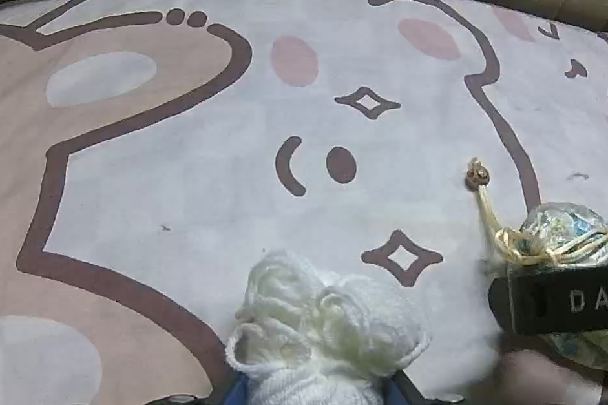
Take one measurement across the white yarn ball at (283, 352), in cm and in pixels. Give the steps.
Actual span ≈ 4.6 cm
Endpoints: (231, 335), (376, 384)
Apparent span = √((376 − 231)² + (384 − 335)²) = 153 px
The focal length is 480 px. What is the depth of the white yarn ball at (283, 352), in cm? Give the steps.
Distance from the camera = focal length × actual span / apparent span = 480 × 4.6 / 153 = 14.4 cm
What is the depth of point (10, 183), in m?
0.199
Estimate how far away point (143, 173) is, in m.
0.212
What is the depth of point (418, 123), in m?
0.257
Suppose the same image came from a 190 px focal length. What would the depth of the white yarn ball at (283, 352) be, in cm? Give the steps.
Distance from the camera = focal length × actual span / apparent span = 190 × 4.6 / 153 = 5.7 cm
